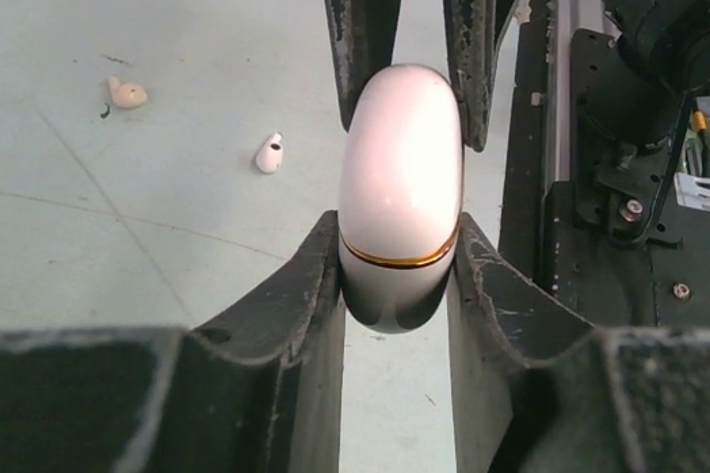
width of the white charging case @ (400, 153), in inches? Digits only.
0.9
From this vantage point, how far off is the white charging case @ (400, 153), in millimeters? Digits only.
107
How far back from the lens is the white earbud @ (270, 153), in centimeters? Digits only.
34.7
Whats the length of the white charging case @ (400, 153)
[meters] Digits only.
0.054
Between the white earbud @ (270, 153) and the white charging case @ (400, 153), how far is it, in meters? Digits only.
0.254
